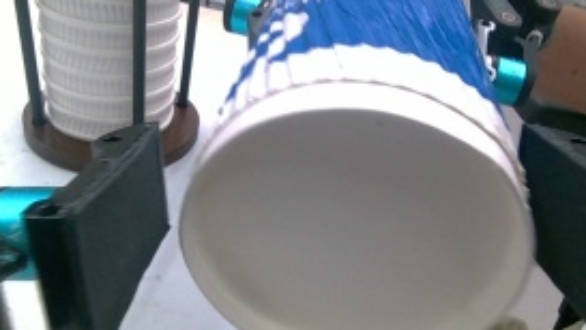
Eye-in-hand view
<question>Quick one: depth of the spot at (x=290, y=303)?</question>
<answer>Approx. 8.6 centimeters.</answer>
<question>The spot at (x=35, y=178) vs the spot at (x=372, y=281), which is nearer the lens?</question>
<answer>The spot at (x=372, y=281).</answer>
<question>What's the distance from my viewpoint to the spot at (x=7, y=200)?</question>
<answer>Approx. 7.9 centimeters.</answer>
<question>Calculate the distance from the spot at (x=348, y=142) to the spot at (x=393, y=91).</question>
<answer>Approx. 1.1 centimeters.</answer>
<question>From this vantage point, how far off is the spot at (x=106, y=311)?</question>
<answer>Approx. 7.7 centimeters.</answer>
